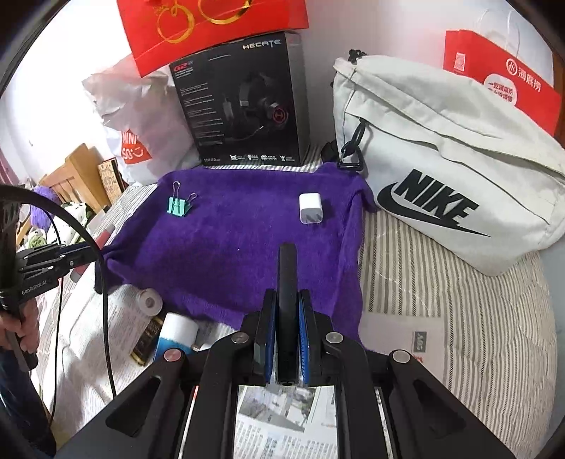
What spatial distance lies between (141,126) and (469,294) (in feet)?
1.772

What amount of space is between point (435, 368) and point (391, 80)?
0.291m

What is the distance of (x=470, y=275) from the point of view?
7.73 inches

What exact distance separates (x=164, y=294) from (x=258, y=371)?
0.176 meters

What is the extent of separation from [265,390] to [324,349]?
0.434 ft

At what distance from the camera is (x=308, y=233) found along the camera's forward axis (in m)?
0.261

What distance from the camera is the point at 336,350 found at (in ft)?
0.227

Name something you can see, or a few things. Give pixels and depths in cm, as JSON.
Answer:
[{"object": "white-and-blue bottle", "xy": [177, 335], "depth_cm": 16.8}, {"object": "dark small box", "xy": [147, 341], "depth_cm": 18.6}, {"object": "grey Nike bag", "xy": [452, 177], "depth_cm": 16.3}, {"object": "tape roll", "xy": [150, 300], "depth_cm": 20.1}]

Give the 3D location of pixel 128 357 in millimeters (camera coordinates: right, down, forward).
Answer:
(-190, 139, 180)

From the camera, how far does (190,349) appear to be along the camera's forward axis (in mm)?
170

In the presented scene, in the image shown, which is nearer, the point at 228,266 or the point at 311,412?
the point at 311,412

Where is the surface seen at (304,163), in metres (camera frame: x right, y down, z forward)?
(0.031, -0.139, 0.376)

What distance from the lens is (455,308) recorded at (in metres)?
0.176

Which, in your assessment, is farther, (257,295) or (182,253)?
(182,253)

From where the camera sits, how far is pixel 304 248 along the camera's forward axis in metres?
0.248

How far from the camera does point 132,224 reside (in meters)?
0.283

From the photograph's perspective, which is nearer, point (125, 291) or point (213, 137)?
point (125, 291)

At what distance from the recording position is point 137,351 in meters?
0.178
